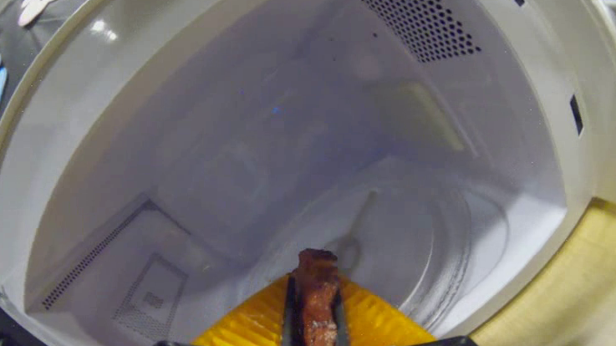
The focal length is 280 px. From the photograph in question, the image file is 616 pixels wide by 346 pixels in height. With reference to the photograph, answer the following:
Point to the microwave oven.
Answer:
(231, 118)

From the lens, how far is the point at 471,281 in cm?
12.9

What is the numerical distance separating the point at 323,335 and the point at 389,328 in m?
0.025

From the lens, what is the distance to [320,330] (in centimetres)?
8.3

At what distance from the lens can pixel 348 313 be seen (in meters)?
0.094

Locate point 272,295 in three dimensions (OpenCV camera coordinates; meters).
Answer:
(-0.016, 0.064, 0.111)

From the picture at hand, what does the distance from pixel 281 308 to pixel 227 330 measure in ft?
0.087

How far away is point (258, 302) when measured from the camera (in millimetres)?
104

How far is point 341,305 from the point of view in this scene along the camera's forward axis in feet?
0.324

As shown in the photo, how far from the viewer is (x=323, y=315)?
0.090 meters

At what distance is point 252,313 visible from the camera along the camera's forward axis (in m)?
0.094

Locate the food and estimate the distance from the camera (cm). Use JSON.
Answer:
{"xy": [314, 306], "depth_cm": 9.6}

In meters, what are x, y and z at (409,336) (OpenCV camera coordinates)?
(0.037, 0.067, 0.075)

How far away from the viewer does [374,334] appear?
0.078 meters
